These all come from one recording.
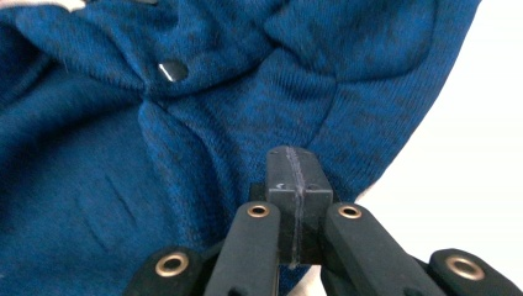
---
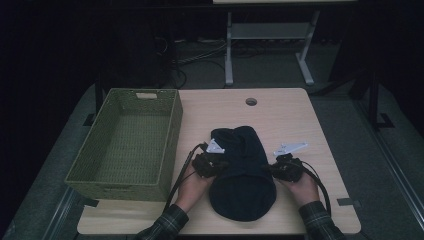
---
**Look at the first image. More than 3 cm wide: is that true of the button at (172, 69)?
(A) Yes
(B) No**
(B) No

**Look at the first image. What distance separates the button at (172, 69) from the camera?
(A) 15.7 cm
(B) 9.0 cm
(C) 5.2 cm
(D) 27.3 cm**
(A) 15.7 cm

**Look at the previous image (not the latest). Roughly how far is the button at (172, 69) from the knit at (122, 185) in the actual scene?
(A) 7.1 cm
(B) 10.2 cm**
(A) 7.1 cm

